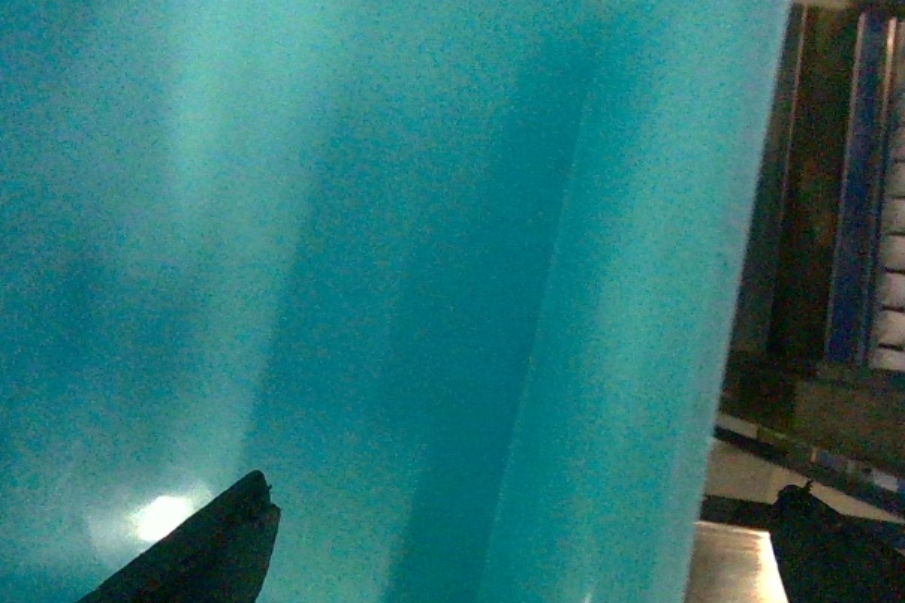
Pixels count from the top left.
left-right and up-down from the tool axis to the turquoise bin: left 3.2 centimeters and up 1.3 centimeters
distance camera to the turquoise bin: 16.8 centimeters
